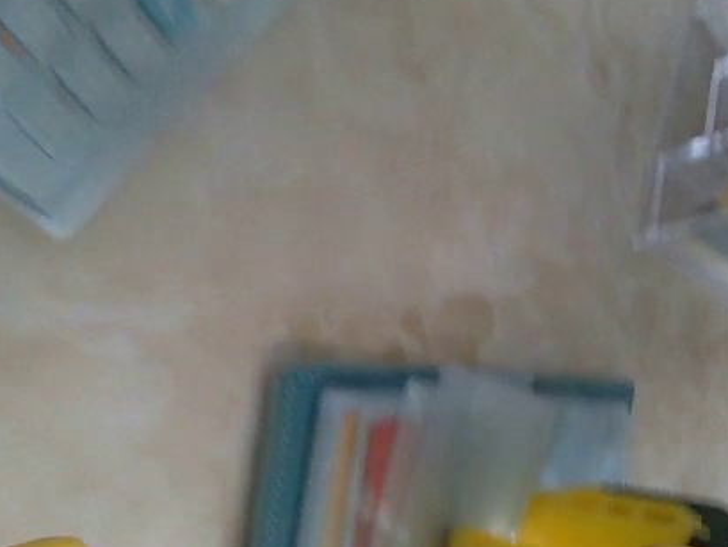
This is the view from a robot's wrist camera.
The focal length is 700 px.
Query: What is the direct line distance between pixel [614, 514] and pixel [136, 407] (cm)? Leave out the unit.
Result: 14.3
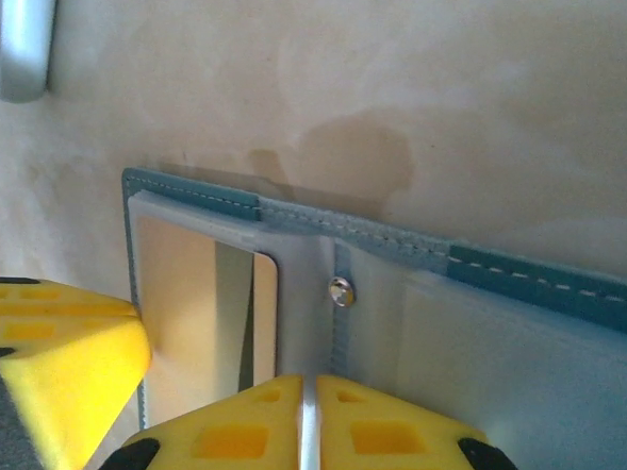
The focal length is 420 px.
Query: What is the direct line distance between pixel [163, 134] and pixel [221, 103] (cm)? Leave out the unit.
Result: 2.5
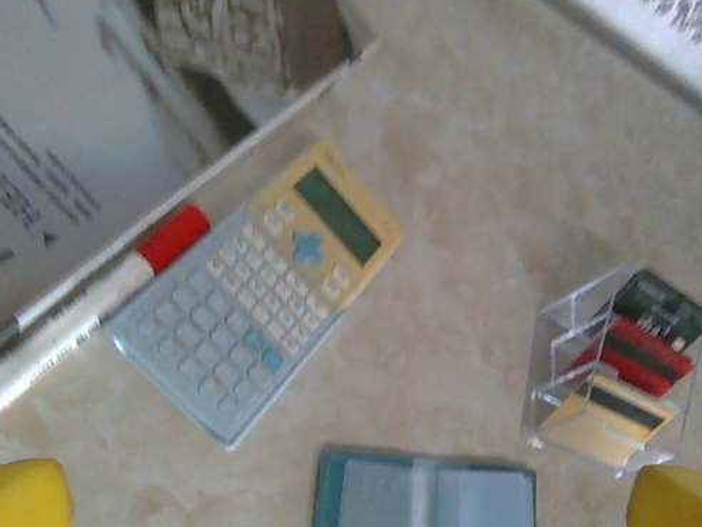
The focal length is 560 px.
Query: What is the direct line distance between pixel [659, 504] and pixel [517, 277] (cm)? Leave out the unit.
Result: 33.0
